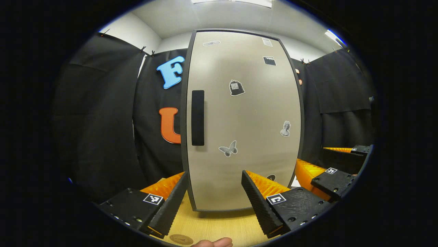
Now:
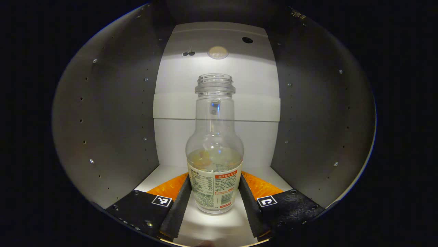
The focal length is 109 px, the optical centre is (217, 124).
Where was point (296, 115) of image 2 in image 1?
hidden
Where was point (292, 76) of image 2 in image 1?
hidden
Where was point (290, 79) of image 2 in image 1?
hidden
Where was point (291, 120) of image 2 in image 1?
hidden
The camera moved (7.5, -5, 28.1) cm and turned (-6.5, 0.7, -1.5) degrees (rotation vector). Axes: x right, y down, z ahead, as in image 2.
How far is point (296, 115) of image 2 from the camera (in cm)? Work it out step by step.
Match in image 1: hidden, so can't triangulate
Depth ~ 19.4 cm
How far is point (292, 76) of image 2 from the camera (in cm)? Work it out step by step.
Match in image 1: hidden, so can't triangulate
Depth ~ 19.2 cm
